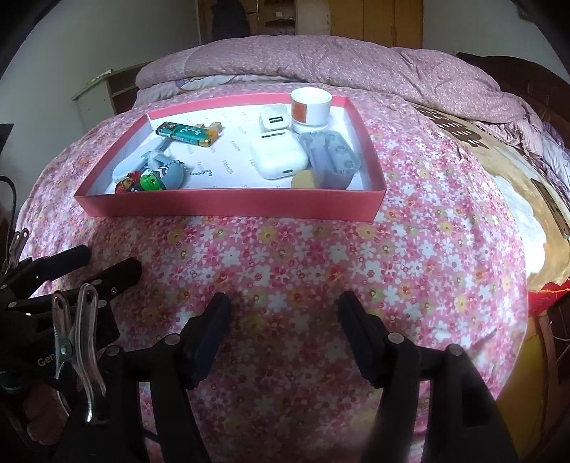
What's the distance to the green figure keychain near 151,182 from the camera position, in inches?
6.3 in
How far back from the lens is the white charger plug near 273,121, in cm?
18.0 cm
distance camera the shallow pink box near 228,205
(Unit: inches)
5.7 in
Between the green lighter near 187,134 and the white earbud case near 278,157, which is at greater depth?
The green lighter
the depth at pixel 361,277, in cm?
12.8 cm
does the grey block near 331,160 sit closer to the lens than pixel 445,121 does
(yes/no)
Yes
